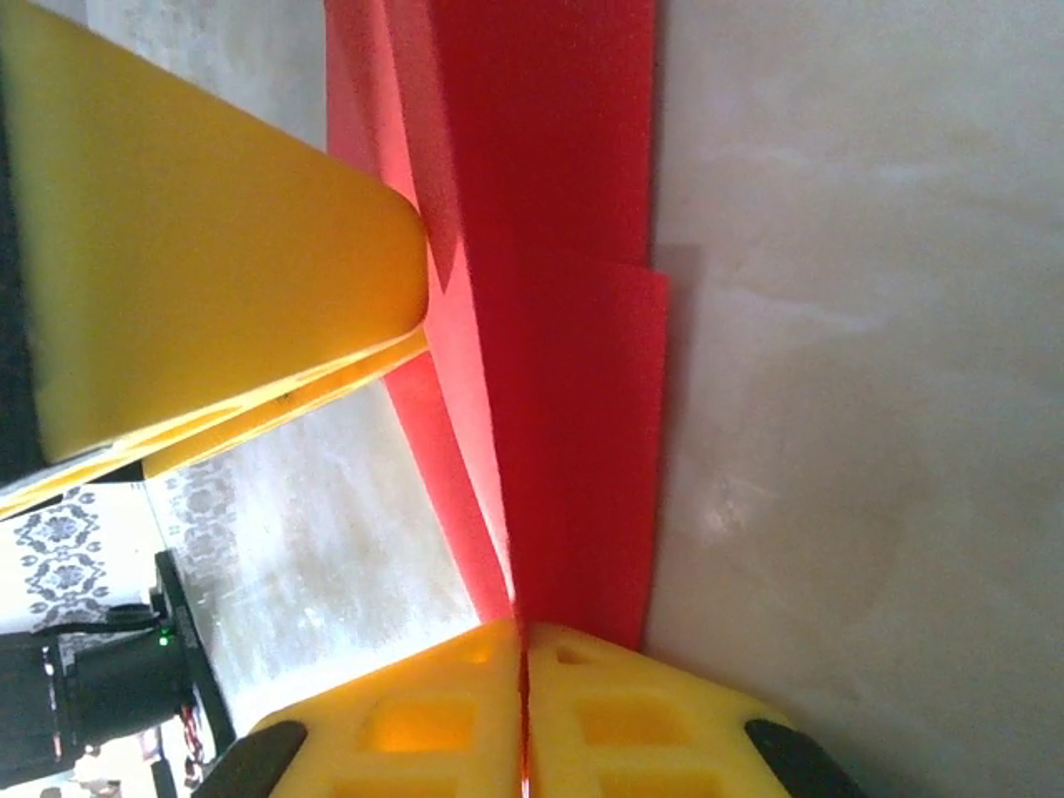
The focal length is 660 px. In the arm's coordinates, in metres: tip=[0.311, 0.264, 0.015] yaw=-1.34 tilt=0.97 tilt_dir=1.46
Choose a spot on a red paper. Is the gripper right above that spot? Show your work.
Red paper: at (501, 112)
Where the gripper would land: (573, 638)
Offset right in the image ≈ 0.003 m
Offset up in the image ≈ 0.071 m
Image right, in the arm's axes = (cos(yaw), sin(yaw)) = (cos(-1.34), sin(-1.34)) = (0.229, -0.973)
Image up, in the arm's axes = (-sin(yaw), cos(yaw)) = (0.973, 0.229)
Move = offset right × image right + offset up × image up = 0.003 × (0.229, -0.973) + 0.071 × (0.973, 0.229) = (0.070, 0.013) m
Goal = tip + move = (0.311, 0.264) + (0.070, 0.013) = (0.381, 0.277) m
Distance to move = √(0.070² + 0.013²) = 0.071 m
Lined up (within 0.02 m)? 0.071 ≥ 0.02, so no
